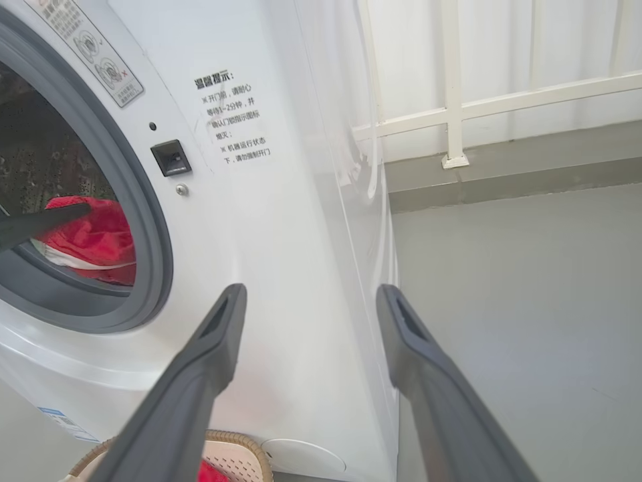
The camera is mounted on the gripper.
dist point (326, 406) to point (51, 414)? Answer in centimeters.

51.6 centimeters

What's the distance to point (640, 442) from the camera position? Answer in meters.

0.395 meters

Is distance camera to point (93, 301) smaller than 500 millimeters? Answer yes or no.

Yes

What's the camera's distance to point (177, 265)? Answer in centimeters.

26.9 centimeters

